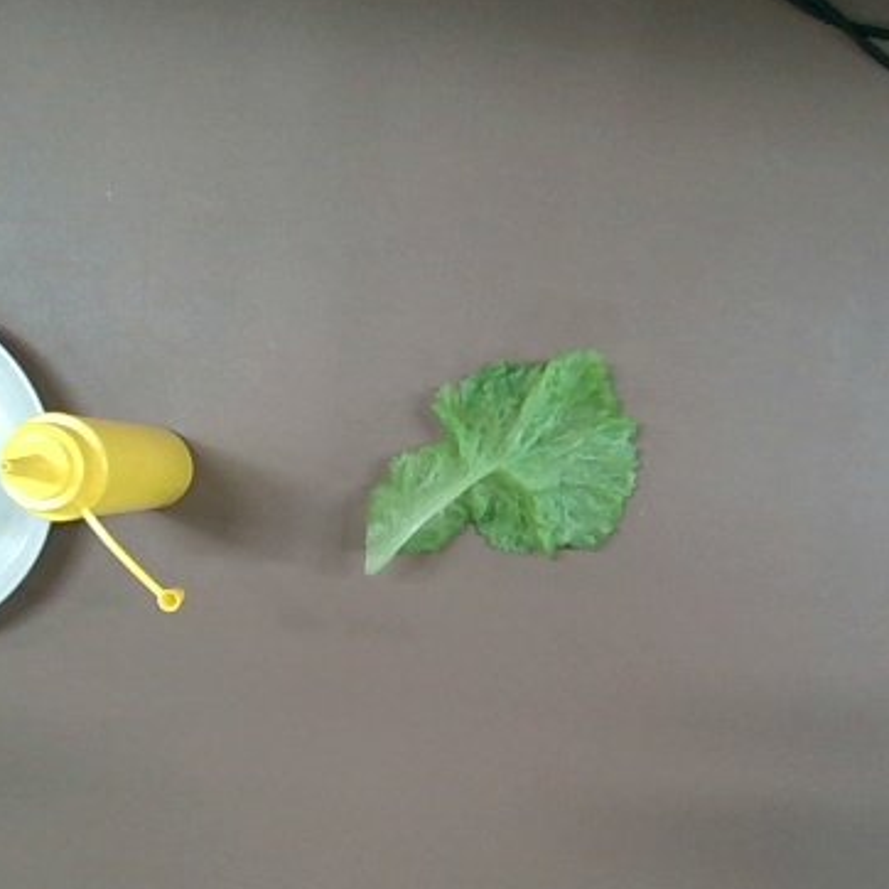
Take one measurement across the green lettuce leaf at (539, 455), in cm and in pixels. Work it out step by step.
Physical size ≈ 14.1 cm
Edge pixels: (388, 472), (635, 445)
Size in pixels = √((635 - 388)² + (472 - 445)²) = 248 px
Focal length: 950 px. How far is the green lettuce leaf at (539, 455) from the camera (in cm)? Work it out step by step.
Distance from the camera = focal length × physical size / size in pixels = 950 × 14.1 / 248 = 54.0 cm
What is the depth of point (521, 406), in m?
0.541
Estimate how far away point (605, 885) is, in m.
0.585
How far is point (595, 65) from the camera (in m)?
0.524
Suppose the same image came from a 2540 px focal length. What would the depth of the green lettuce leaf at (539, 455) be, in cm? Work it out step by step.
Distance from the camera = focal length × physical size / size in pixels = 2540 × 14.1 / 248 = 144.4 cm
